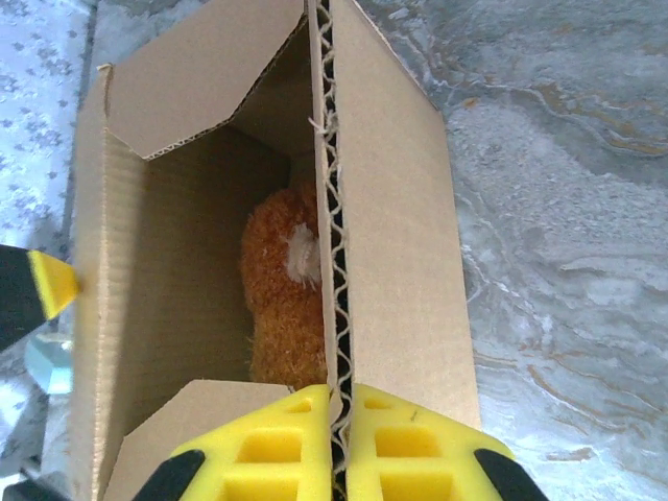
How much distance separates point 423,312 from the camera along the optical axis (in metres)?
0.168

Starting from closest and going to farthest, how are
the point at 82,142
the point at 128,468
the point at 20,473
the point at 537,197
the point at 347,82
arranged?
the point at 347,82, the point at 128,468, the point at 82,142, the point at 537,197, the point at 20,473

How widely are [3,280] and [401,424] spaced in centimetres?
19.6

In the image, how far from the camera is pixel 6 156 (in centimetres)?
58.2

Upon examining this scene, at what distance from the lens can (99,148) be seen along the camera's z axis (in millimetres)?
207

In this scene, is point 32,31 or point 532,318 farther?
point 32,31

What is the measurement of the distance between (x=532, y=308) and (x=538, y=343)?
2.1cm

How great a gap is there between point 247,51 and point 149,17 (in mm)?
493

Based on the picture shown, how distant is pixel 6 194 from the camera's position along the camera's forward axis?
0.582m

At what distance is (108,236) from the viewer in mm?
201

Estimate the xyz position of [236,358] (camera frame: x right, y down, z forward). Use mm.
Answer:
(-63, 68, 258)

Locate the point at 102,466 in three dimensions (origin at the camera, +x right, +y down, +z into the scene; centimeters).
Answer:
(-10.6, 9.8, 18.4)

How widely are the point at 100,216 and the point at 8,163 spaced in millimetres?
533

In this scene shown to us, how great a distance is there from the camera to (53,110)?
630 millimetres

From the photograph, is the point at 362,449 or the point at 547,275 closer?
the point at 362,449

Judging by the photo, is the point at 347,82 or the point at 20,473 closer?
the point at 347,82

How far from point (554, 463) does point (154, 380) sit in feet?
0.732

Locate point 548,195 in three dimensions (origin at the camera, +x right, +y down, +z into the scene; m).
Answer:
(0.127, -0.033, 0.242)

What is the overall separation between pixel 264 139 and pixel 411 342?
193 mm

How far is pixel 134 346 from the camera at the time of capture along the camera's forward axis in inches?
8.08

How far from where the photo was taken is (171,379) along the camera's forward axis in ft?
0.723

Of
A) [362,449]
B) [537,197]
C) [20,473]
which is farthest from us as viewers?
[20,473]

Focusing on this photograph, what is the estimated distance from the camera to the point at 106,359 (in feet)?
0.632
